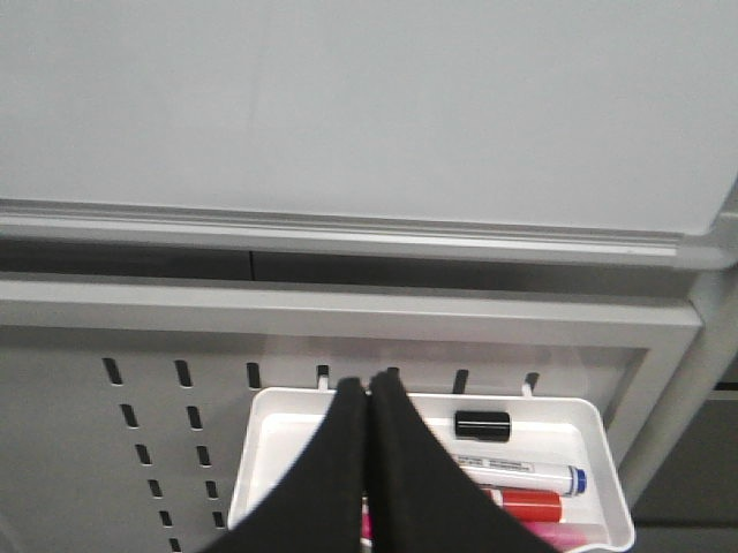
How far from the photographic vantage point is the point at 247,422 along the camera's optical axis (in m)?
0.38

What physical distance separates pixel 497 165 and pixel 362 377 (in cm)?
16.1

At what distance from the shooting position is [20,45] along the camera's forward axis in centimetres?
21.9

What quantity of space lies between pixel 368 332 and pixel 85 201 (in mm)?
156

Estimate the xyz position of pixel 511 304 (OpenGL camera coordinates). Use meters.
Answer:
(0.076, -0.022, -0.311)

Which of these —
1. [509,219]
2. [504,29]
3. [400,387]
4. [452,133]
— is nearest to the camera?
[400,387]

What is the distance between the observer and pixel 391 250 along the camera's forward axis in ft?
0.92

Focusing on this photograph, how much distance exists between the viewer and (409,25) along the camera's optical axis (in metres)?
0.22

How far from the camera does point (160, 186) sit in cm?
26.4

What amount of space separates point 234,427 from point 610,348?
0.24 metres

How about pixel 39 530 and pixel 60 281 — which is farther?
pixel 39 530

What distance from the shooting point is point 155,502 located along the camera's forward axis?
1.406ft

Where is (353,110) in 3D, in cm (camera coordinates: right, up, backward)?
(-0.9, 6.7, -24.4)

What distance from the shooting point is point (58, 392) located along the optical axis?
35.2cm

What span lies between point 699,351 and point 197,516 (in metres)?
0.37

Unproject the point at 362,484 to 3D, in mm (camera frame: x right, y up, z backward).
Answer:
(-1, -30, -78)

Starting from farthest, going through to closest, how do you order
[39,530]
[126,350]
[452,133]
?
[39,530]
[126,350]
[452,133]

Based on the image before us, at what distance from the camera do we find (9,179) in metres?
0.25

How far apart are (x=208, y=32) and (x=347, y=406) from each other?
180 mm

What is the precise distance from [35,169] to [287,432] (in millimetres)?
209

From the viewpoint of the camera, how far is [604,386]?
0.36m

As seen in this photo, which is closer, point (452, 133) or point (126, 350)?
point (452, 133)
